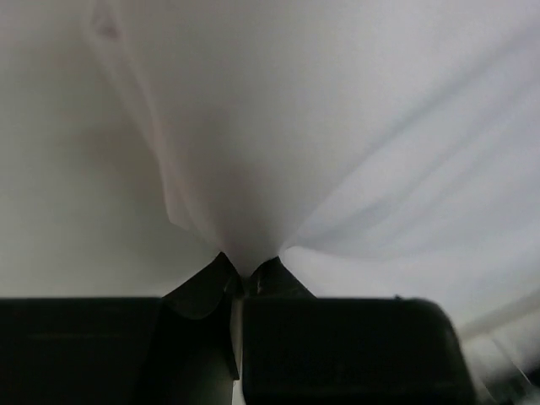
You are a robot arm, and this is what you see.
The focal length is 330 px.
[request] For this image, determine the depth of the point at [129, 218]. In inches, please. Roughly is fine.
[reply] 5 inches
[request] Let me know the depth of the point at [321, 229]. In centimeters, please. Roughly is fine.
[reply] 16 centimeters
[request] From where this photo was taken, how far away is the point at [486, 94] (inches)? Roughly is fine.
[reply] 5 inches
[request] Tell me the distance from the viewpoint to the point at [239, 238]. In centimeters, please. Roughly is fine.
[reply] 14 centimeters
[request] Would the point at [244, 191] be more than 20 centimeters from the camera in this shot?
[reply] No
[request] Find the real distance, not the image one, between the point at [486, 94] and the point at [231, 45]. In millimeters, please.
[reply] 101 millimeters
